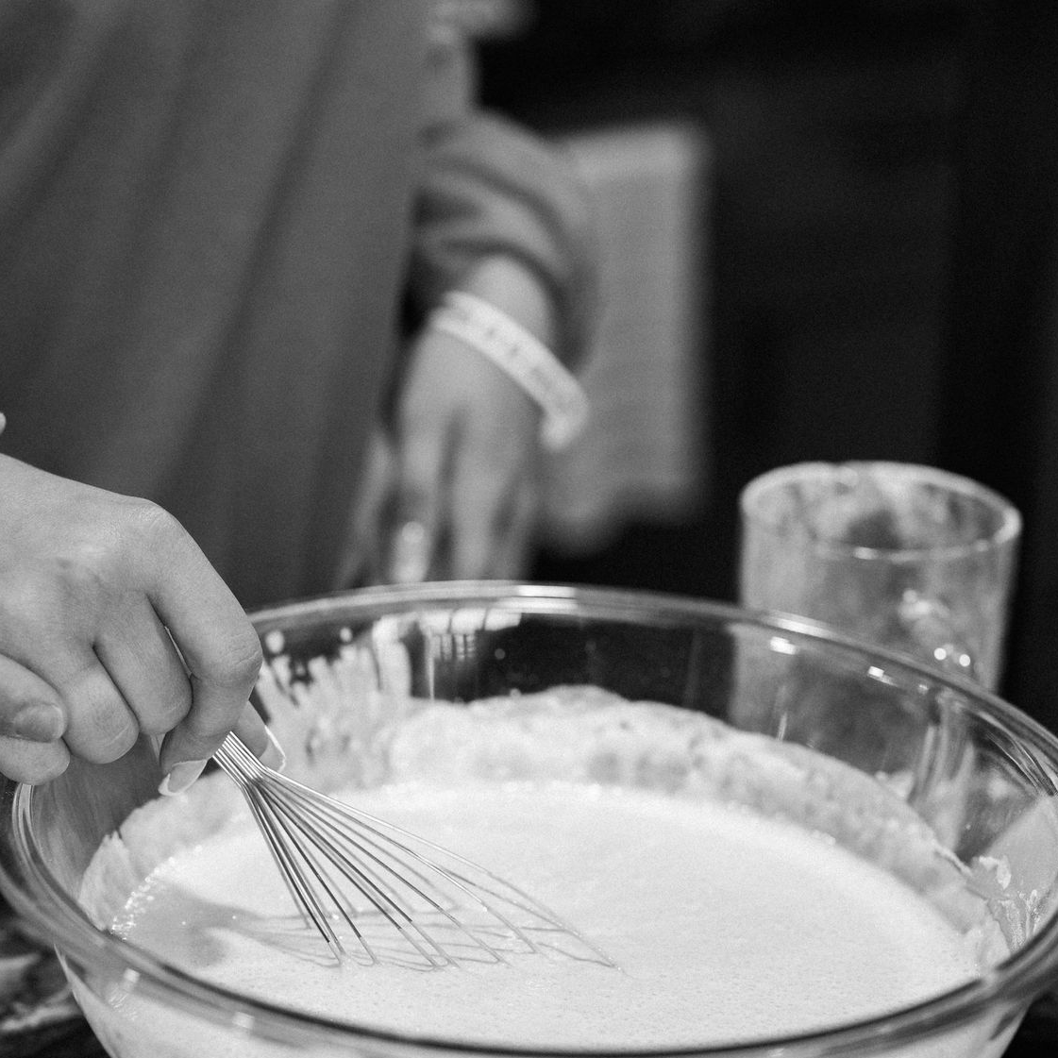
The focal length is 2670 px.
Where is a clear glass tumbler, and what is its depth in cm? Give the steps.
Pixel: (885, 557)
Edges: (741, 512), (1009, 594)
Span in pixels = √((1009 − 741)² + (594 − 512)²) = 280 px
Real span ≈ 8.0 cm
Distance = focal length × real span / span in pixels = 2670 × 8.0 / 280 = 76.3 cm
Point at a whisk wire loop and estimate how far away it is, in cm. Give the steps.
Pixel: (387, 880)
Edges: (217, 760), (607, 965)
Span in pixels = √((607 − 217)² + (965 − 760)²) = 441 px
Real span ≈ 11.0 cm
Distance = focal length × real span / span in pixels = 2670 × 11.0 / 441 = 66.6 cm
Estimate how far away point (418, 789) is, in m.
0.745
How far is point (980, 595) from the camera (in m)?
0.747
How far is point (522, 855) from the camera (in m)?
0.699
